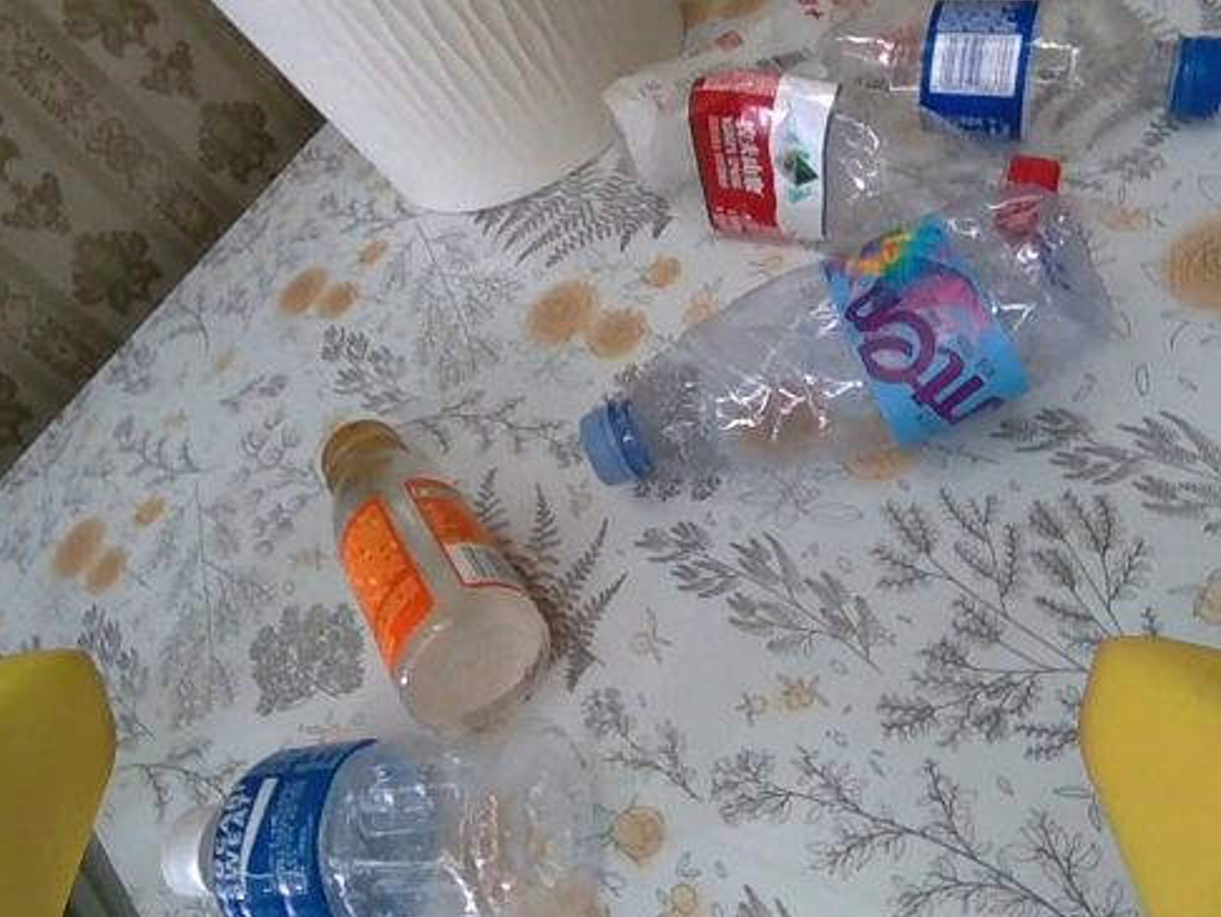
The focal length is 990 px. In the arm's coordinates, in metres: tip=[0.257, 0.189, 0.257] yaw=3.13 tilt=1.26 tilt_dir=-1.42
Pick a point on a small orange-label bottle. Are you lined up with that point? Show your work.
Small orange-label bottle: at (458, 624)
Going straight down, the gripper lands: below the picture
Error right in the picture: about -0.143 m
Error up in the picture: about 0.126 m
Picture right, in the arm's axes = (cos(yaw), sin(yaw)) = (cos(3.13), sin(3.13)) = (-1.000, 0.012)
Picture up, in the arm's axes = (-sin(yaw), cos(yaw)) = (-0.012, -1.000)
Move = error right * picture right + error up * picture up = -0.143 * (-1.000, 0.012) + 0.126 * (-0.012, -1.000) = (0.141, -0.128) m
New position = tip + move = (0.257, 0.189) + (0.141, -0.128) = (0.398, 0.061) m
Distance to move = sqrt(0.141^2 + (-0.128)^2) = 0.190 m
Lined up (within 0.02 m)? 0.190 >= 0.02, so no
